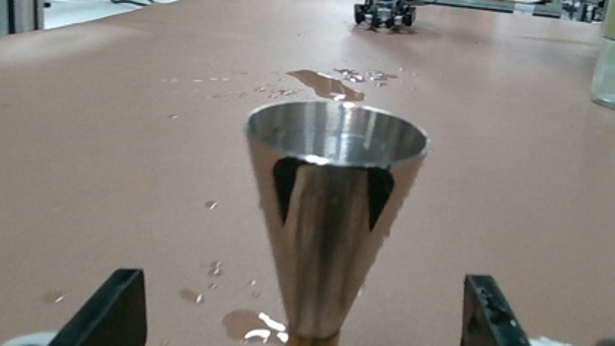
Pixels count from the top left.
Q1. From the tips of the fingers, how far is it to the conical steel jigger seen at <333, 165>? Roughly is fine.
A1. 5 centimeters

